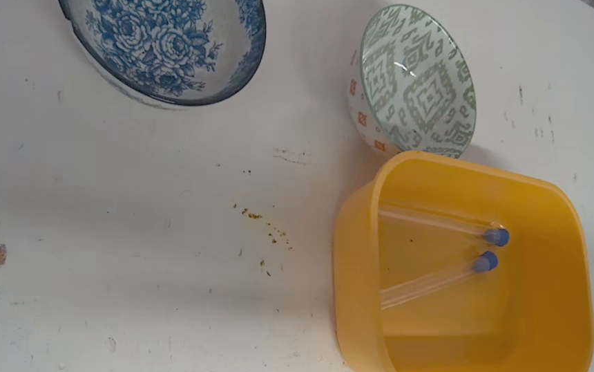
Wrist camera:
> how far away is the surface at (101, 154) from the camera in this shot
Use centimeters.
About 29.0 cm.
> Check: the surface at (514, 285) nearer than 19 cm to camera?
No.
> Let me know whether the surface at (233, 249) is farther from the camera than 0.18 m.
Yes.
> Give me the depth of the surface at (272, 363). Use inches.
About 12.5 in.
